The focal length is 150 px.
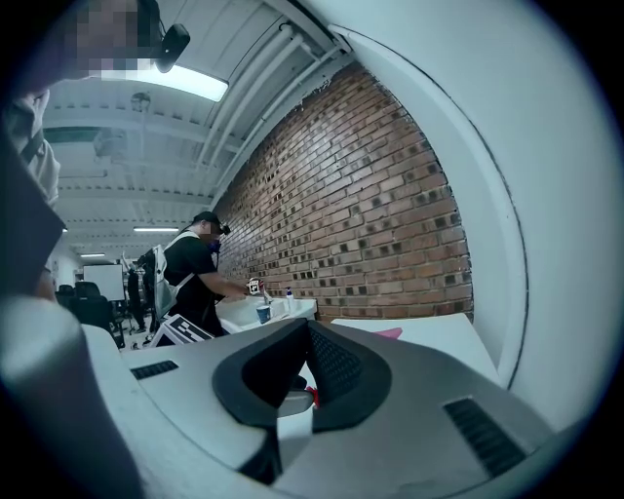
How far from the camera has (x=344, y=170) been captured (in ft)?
2.52

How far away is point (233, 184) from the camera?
5.903 feet

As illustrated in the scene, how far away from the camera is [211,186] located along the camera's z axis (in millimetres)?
2315

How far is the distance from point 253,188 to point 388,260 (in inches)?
56.59

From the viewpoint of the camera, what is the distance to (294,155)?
1.02 meters

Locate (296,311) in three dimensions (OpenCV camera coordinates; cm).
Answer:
(-9.8, 38.2, 86.1)

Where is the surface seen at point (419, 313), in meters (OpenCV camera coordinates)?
(0.482, 0.289, 0.549)

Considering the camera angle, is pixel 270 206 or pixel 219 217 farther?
pixel 219 217

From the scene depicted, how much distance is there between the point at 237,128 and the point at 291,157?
1.22 meters

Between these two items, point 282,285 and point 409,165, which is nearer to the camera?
point 409,165

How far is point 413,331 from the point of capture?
16.56 inches

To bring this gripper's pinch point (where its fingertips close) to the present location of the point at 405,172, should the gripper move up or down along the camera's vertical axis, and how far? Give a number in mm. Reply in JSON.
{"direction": "up", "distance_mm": 411}

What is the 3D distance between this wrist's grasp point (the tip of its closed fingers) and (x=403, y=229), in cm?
65.8

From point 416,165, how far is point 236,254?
1.93 metres

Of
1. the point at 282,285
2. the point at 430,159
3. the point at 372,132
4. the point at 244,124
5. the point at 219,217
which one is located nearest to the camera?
the point at 430,159

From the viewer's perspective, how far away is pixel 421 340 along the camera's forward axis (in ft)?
1.17

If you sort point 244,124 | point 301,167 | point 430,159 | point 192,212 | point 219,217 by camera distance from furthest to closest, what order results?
point 192,212 → point 219,217 → point 244,124 → point 301,167 → point 430,159

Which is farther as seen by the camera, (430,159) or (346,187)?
(346,187)

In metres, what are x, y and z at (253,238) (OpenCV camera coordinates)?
(-0.607, -0.112, 1.434)

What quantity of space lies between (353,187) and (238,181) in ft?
5.29

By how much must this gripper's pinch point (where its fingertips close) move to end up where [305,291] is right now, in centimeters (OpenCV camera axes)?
(-4.2, 23.9, 87.9)

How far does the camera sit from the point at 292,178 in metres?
1.04

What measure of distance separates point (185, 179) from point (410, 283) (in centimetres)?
335.5

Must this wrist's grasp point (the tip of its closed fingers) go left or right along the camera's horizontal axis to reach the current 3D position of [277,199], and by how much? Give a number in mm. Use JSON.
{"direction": "left", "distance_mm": 284}

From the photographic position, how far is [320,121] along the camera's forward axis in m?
0.85

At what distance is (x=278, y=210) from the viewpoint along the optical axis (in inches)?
45.37

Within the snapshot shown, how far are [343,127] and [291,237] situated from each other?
0.82 meters
